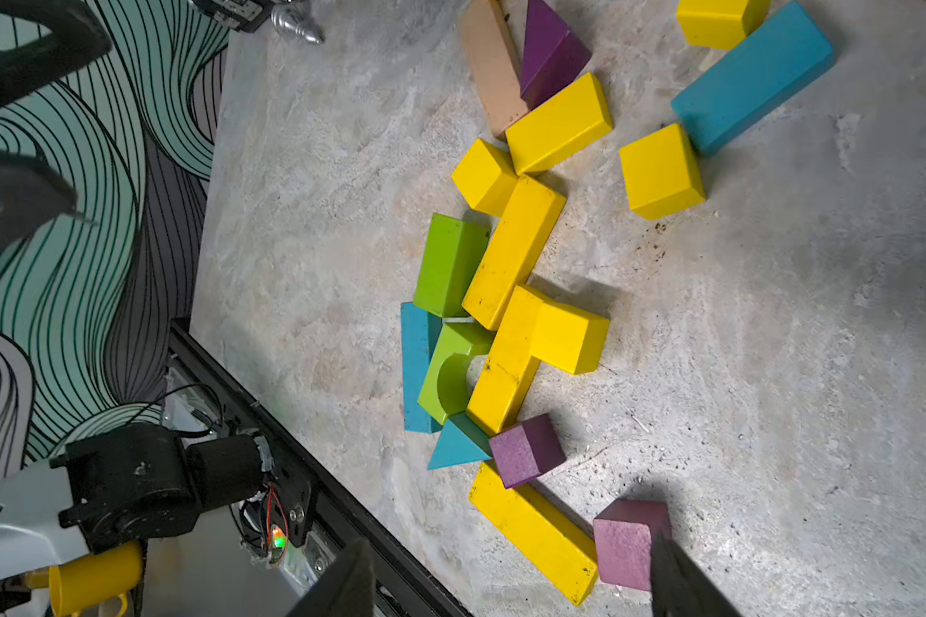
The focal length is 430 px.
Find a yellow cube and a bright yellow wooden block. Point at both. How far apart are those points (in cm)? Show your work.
Yellow cube: pixel (484, 177), depth ≈ 26.5 cm
Bright yellow wooden block: pixel (517, 510), depth ≈ 26.2 cm
Difference across the image ≈ 19.2 cm
Depth difference = 26.5 - 26.2 = 0.3 cm
Straight-line distance = √(difference across the image² + depth difference²) = √(19.2² + 0.3²) = 19.2 cm
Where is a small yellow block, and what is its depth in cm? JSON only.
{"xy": [662, 172], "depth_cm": 20.5}
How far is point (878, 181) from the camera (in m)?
0.183
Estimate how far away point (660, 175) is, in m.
0.205
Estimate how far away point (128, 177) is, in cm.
54.0
